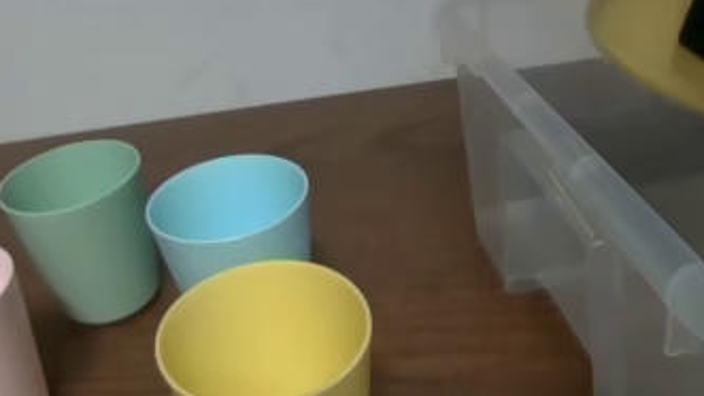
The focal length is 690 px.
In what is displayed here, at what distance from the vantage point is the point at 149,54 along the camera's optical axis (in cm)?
56.9

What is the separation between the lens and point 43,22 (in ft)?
1.800

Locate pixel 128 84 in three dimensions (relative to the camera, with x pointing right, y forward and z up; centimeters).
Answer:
(-19.2, 58.1, 9.7)

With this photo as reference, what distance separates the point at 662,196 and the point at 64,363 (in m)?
0.355

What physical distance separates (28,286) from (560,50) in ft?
1.125

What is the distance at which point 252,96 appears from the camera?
598 millimetres

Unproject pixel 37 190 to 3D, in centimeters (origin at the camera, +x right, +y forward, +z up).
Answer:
(-17.5, 37.2, 0.4)

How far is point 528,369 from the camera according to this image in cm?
32.3

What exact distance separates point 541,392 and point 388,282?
0.108m

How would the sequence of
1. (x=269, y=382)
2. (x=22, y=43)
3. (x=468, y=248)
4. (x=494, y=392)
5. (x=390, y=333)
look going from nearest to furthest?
1. (x=269, y=382)
2. (x=494, y=392)
3. (x=390, y=333)
4. (x=468, y=248)
5. (x=22, y=43)

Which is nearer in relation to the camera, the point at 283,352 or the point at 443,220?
the point at 283,352

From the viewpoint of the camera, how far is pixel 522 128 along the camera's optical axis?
0.243 metres

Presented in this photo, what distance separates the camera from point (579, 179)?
0.205m

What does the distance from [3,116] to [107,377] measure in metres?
0.345

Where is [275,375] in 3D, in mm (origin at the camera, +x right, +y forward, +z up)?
(-33, 289, -75)

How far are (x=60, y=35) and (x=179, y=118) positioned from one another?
11.8cm

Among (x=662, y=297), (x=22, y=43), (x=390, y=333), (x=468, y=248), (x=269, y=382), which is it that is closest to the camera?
(x=662, y=297)

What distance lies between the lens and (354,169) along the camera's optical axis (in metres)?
0.496

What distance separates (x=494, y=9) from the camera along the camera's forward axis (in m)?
0.364

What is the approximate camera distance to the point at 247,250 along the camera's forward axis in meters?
0.295

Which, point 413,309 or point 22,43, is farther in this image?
point 22,43

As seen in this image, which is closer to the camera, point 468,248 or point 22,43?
point 468,248

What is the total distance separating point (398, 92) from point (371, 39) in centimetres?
5.2
